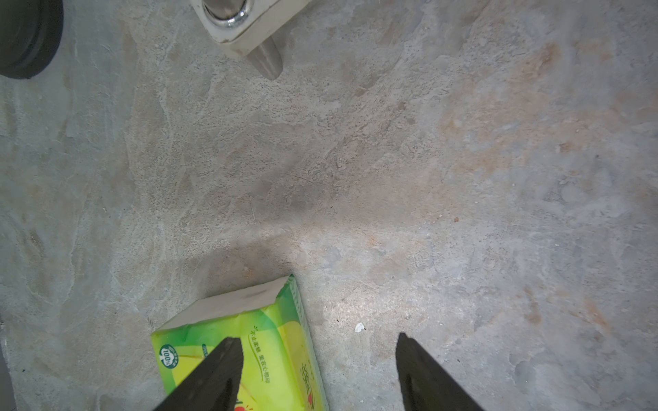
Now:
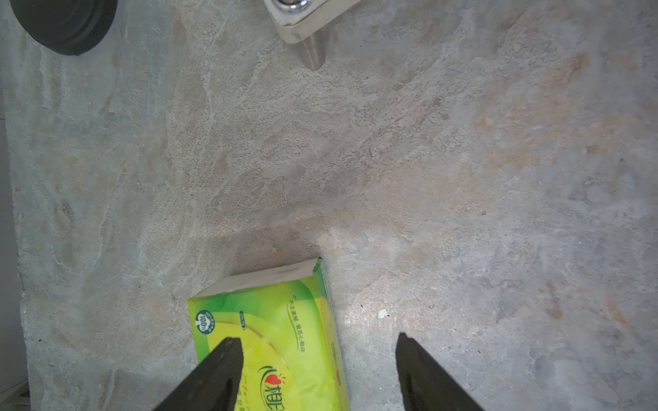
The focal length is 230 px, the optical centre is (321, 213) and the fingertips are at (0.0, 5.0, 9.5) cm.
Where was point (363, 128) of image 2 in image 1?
[327, 138]
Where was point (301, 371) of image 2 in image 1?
[267, 402]
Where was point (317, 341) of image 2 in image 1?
[282, 370]
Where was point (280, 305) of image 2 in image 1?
[242, 336]
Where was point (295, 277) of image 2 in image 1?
[256, 306]
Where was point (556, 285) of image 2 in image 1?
[533, 289]
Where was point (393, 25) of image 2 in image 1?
[351, 26]
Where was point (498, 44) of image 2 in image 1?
[462, 39]
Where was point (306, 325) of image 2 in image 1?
[270, 355]
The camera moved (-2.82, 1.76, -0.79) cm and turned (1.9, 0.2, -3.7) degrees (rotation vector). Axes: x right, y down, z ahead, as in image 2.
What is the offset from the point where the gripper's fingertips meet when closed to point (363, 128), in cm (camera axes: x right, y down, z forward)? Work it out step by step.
Same point in image 1: (327, 138)
Lens distortion: small
Corrected for the turn = (327, 138) rotated by (-1.9, -0.2, 3.7) degrees = (331, 147)
Shift in x = 331 - 363 = -32 px
Pixels from centre = 331 - 321 = 10 px
Depth = (focal length · move right - pixels from centre · move ahead) / shift = (230 · (-2.82) - 10 · (-0.79)) / (-32) = (-648.6 - (-7.9)) / (-32) = -640.7 / (-32) = 20.0 cm
Right of the camera ≈ 3.7 cm
Down from the camera ≈ -6.9 cm
From the fingertips = (right, down, depth) - fingertips = (3.7, -6.9, 20.0) - (0.0, 5.0, 9.5) = (3.7, -11.9, 10.5) cm
Would closing now pinch that exact spot? no
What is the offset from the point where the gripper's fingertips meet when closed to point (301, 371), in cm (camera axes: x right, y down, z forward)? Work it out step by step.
Same point in image 1: (267, 402)
Lens distortion: small
Corrected for the turn = (267, 402) rotated by (-1.9, -0.2, 3.7) degrees = (252, 411)
Shift in x = 252 - 301 = -49 px
Pixels from centre = 252 - 321 = -69 px
Depth = (focal length · move right - pixels from centre · move ahead) / shift = (230 · (-2.82) - (-69) · (-0.79)) / (-49) = (-648.6 - 54.51) / (-49) = -703.11 / (-49) = 14.3 cm
Right of the camera ≈ -1.2 cm
Down from the camera ≈ 9.2 cm
From the fingertips = (right, down, depth) - fingertips = (-1.2, 9.2, 14.3) - (0.0, 5.0, 9.5) = (-1.2, 4.2, 4.8) cm
Would closing now pinch that exact spot? no
